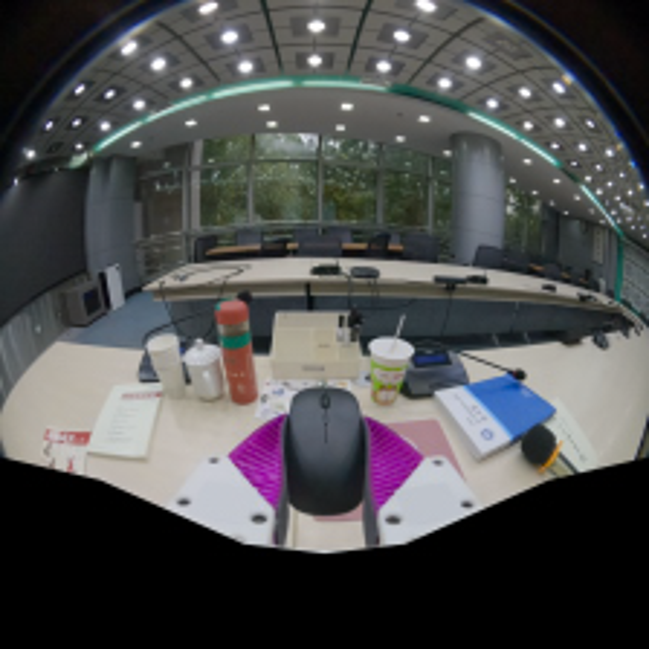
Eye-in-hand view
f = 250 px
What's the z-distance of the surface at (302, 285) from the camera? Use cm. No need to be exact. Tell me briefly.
The surface at (302, 285) appears at a camera distance of 165cm.
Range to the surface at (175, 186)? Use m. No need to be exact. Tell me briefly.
The range from the camera to the surface at (175, 186) is 3.94m.
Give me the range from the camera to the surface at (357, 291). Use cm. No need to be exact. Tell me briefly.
The surface at (357, 291) is at a depth of 166cm.
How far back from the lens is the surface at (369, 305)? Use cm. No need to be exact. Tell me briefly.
In camera coordinates, the surface at (369, 305) has a depth of 197cm.
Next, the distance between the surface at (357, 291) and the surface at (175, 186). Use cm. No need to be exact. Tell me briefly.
Between the surface at (357, 291) and the surface at (175, 186), the distance is 477cm.
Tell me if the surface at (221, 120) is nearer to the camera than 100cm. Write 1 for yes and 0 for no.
0
